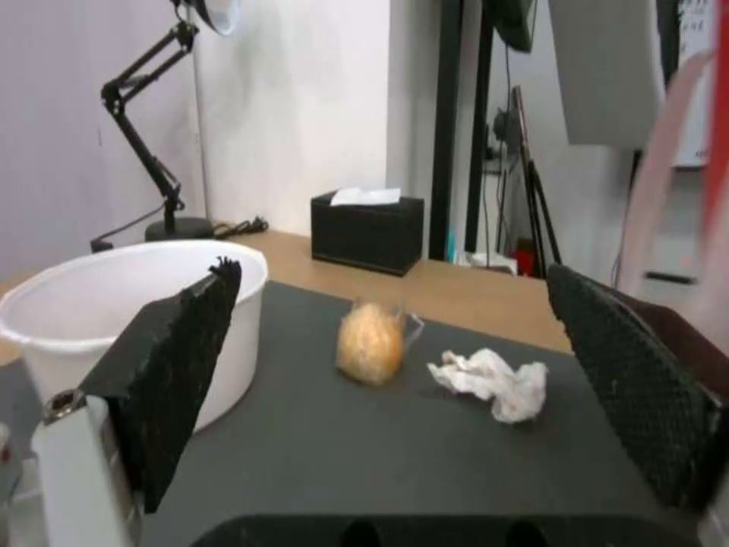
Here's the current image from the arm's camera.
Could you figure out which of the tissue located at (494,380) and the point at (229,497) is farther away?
the tissue located at (494,380)
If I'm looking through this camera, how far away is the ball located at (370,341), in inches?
around 15.6 inches
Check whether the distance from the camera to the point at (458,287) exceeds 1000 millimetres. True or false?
false
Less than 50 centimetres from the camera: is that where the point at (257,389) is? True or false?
true
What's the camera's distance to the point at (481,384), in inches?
around 14.8 inches
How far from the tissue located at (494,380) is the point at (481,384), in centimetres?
around 1.8 centimetres
